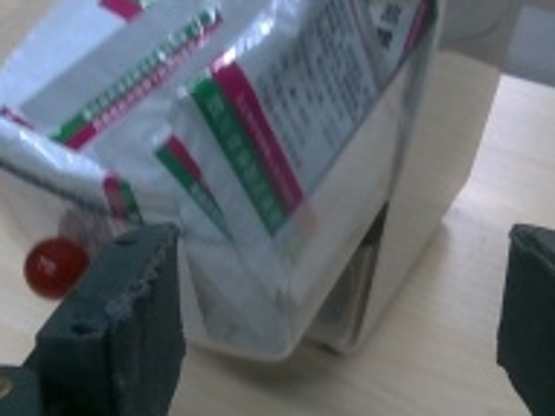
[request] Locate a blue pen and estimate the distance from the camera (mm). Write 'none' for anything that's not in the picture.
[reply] none
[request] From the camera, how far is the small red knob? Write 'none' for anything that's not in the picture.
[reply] 164 millimetres.
